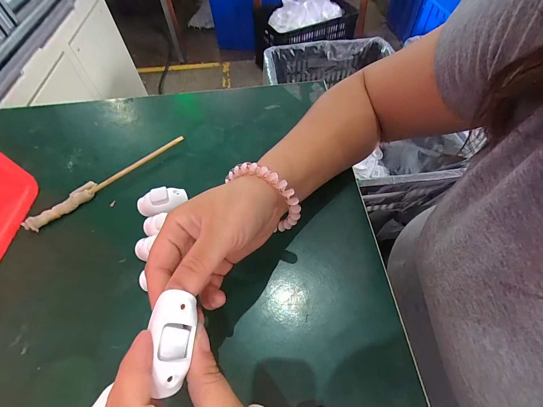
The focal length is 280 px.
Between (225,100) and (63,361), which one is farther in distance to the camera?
(225,100)

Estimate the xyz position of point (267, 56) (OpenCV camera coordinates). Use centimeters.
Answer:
(-1.2, -40.6, 76.4)

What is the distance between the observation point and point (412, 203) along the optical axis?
577 millimetres

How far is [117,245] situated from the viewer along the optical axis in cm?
29.4

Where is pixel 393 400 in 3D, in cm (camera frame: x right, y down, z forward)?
(9.5, 15.4, 21.5)

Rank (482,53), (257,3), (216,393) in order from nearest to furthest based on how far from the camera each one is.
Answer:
(216,393), (482,53), (257,3)

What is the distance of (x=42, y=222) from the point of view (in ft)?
1.00

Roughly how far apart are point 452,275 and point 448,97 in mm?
139

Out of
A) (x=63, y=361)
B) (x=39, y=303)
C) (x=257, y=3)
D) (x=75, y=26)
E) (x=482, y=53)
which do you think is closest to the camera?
(x=482, y=53)

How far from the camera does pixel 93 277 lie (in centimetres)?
27.7

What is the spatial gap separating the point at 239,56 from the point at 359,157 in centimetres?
203.7

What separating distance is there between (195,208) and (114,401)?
11.2cm

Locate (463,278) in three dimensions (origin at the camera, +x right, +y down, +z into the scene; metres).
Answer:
(0.136, 0.054, 0.196)

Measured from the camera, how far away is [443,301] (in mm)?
209

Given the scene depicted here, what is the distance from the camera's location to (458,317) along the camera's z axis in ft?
0.65

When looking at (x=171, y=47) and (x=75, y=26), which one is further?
(x=171, y=47)

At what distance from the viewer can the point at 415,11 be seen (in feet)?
5.54

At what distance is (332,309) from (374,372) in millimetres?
57

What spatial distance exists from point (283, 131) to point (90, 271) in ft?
0.93

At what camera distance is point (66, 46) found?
74.9cm

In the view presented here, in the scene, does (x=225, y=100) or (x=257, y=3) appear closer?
(x=225, y=100)

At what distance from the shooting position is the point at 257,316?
251 mm

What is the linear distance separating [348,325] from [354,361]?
1.10 inches
